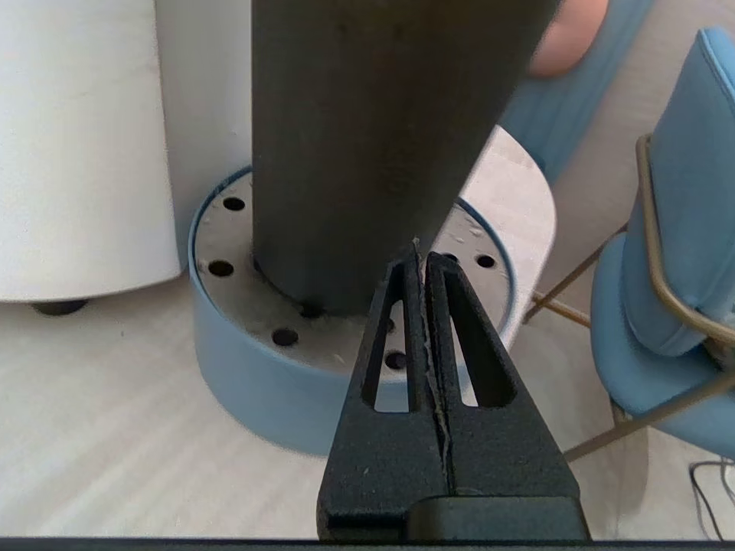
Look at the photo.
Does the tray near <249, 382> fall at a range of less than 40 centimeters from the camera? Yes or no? yes
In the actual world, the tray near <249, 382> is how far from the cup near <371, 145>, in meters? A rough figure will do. 0.10 meters
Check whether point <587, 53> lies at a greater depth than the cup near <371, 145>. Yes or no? yes
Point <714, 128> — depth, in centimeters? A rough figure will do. 57 centimeters
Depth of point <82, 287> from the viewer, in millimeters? 209 millimeters
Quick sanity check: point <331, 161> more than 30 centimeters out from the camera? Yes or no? no
